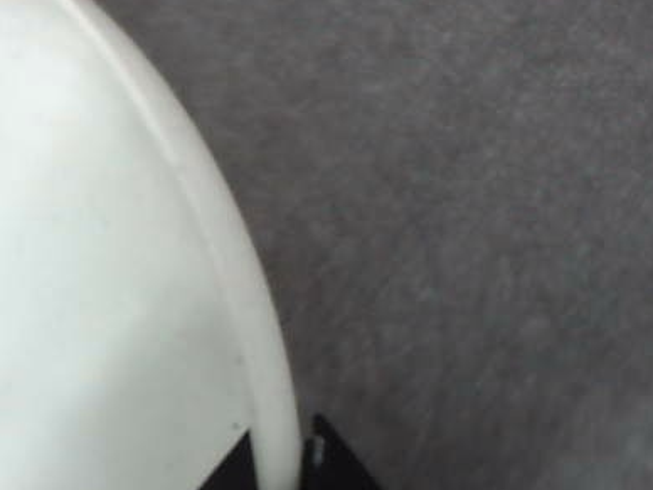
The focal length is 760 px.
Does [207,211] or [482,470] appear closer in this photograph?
[207,211]

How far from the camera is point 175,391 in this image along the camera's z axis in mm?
137

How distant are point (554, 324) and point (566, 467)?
29 mm

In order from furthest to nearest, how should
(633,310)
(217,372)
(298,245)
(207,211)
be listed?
(298,245)
(633,310)
(217,372)
(207,211)

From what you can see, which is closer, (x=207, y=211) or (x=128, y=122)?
(x=207, y=211)

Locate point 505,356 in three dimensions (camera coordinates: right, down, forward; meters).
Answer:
(0.037, 0.023, 0.160)

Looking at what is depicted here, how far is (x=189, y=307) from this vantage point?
132 mm

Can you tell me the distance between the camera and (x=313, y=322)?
0.563 feet

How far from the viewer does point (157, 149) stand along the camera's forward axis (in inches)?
5.05

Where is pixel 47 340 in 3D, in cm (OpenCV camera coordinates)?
(-5.9, 2.0, 16.0)

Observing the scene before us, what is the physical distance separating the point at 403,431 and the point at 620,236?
0.060 metres

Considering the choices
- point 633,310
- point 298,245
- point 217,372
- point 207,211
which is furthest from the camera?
point 298,245

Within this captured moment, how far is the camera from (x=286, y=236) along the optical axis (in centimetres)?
17.6

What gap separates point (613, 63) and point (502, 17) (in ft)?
0.081

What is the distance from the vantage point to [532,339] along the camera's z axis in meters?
0.159

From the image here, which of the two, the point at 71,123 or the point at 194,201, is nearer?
the point at 194,201

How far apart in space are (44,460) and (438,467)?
3.37 inches

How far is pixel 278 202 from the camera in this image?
0.581 feet

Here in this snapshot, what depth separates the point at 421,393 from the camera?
0.163 m

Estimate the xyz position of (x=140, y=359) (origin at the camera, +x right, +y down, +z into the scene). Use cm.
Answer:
(-3.5, 2.2, 14.3)

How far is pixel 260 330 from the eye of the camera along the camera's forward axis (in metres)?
0.103

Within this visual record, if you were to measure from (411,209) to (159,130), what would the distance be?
0.223ft
